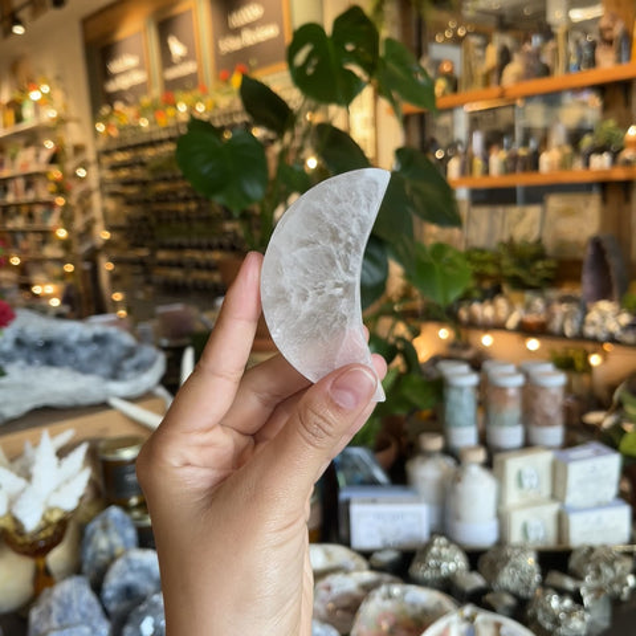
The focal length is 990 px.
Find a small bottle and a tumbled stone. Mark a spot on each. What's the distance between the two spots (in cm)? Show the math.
Small bottle: at (472, 501), depth ~ 103.0 cm
Tumbled stone: at (106, 542), depth ~ 96.1 cm
Offset in the image plane ~ 36.6 cm
Depth offset = 103.0 - 96.1 = 6.9 cm
Total distance = sqrt(offset in the image plane**2 + depth offset**2) = sqrt(36.6**2 + 6.9**2) = 37.2 cm
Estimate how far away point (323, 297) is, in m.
0.709
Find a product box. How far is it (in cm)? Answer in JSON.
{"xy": [382, 517], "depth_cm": 103.5}
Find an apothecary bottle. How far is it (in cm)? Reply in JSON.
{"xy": [431, 476], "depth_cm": 108.2}
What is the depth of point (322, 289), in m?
0.708
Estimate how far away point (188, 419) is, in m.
0.737
